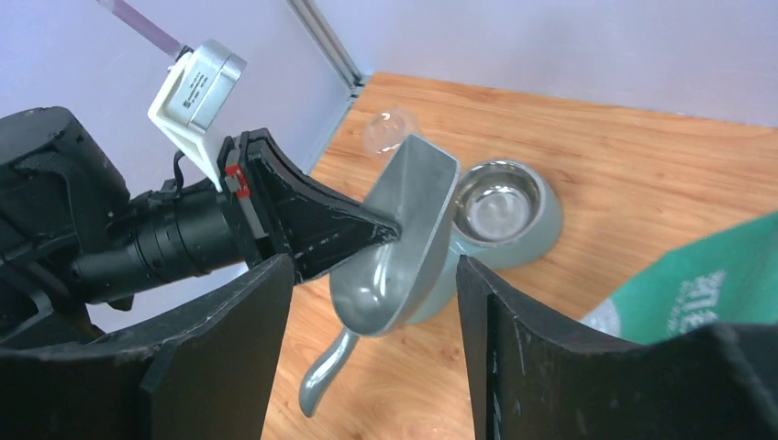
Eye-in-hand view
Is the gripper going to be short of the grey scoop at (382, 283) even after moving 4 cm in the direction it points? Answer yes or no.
yes
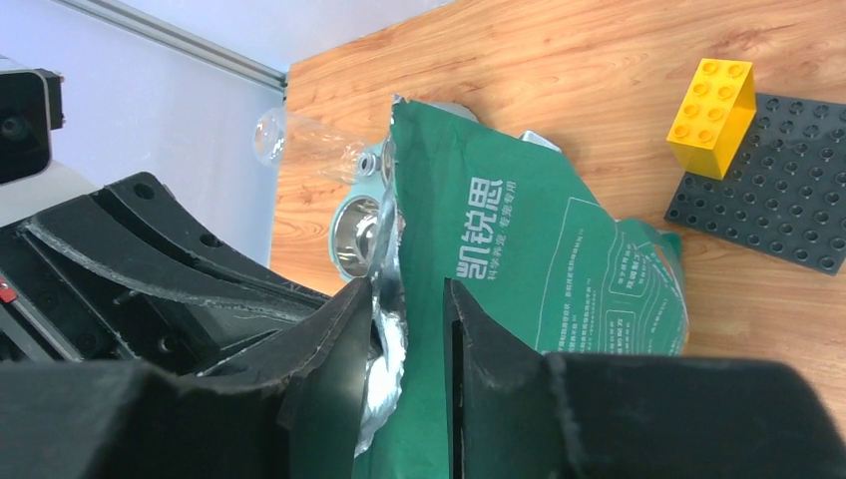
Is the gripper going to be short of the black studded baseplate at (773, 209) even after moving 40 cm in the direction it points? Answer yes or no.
no
